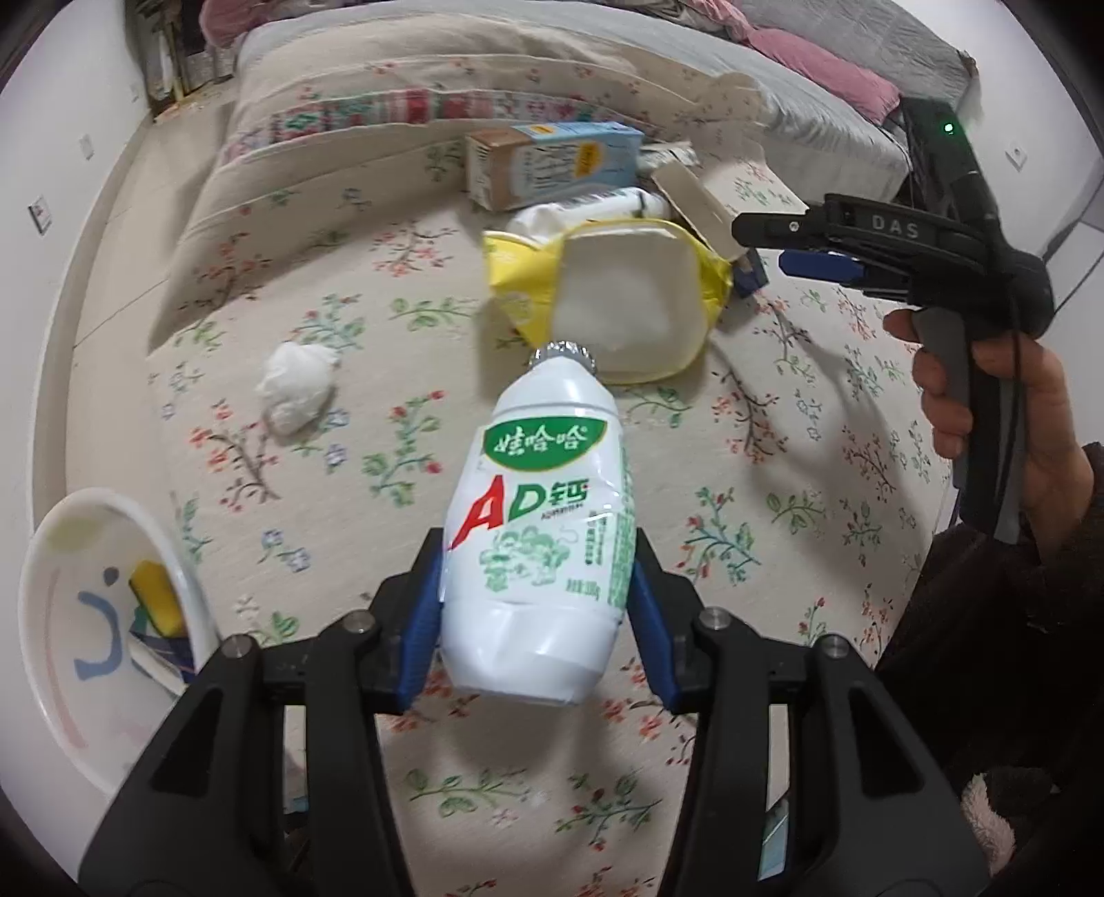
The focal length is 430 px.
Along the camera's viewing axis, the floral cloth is 0.19m out.
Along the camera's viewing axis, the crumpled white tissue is 0.16m out.
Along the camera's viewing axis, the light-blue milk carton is 0.22m out.
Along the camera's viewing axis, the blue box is 0.22m out.
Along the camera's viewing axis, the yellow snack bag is 0.17m out.
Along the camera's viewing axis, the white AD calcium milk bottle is 0.10m out.
